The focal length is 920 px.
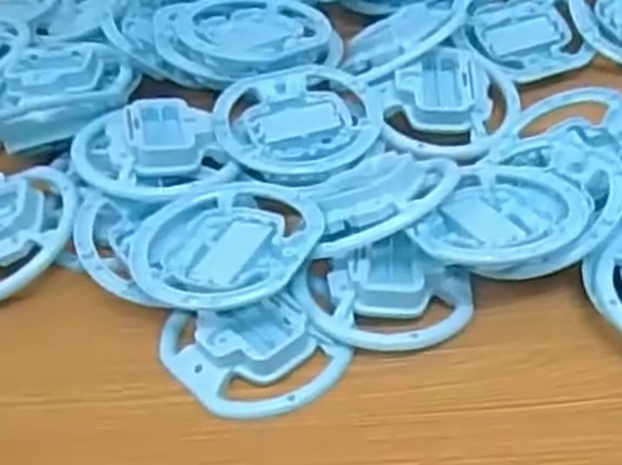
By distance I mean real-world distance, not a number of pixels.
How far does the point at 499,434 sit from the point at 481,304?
8.3 cm

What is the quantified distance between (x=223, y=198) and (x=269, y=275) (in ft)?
0.256

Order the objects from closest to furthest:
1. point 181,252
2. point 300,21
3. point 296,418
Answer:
1. point 296,418
2. point 181,252
3. point 300,21

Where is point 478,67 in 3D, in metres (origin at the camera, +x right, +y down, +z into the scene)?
(0.114, -0.112, 0.623)

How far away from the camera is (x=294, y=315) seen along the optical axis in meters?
0.489

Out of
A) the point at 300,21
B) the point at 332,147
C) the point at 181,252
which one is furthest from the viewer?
the point at 300,21

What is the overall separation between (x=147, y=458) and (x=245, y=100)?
264mm

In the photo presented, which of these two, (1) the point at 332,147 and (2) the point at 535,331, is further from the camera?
(1) the point at 332,147

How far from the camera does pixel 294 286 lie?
50.7 centimetres

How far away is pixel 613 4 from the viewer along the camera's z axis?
0.678m

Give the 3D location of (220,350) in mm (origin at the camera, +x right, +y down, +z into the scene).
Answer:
(-47, 61, 476)

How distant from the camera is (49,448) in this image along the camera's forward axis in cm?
47.5

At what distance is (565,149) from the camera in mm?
541

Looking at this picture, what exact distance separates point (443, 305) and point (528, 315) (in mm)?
47

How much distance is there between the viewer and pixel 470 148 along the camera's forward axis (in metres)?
0.588

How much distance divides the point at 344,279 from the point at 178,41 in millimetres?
247

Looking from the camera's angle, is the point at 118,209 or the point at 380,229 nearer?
the point at 380,229

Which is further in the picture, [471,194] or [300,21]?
[300,21]

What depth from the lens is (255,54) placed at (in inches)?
25.04

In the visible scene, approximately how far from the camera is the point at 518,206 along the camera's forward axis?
0.514 meters

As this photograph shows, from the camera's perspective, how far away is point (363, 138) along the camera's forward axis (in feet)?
1.926

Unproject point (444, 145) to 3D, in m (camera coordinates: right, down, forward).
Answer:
(0.088, -0.057, 0.599)

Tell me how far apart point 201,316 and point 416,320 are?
11.8 centimetres
